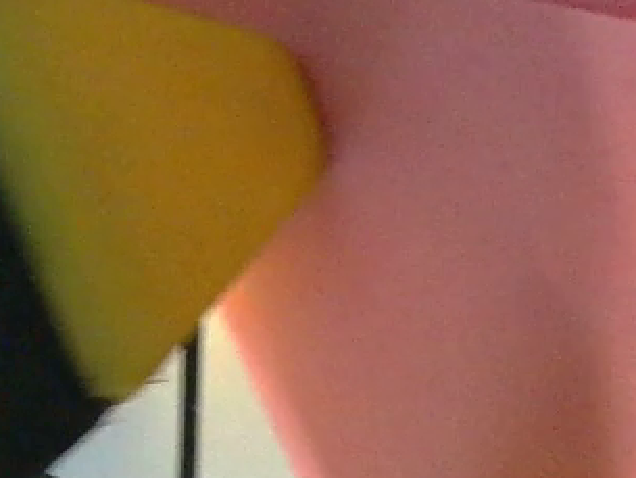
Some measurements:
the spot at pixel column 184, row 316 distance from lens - 7 cm
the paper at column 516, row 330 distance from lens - 8 cm
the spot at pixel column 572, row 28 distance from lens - 7 cm
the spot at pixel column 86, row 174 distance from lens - 7 cm
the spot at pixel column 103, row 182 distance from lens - 7 cm
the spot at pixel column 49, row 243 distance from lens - 6 cm
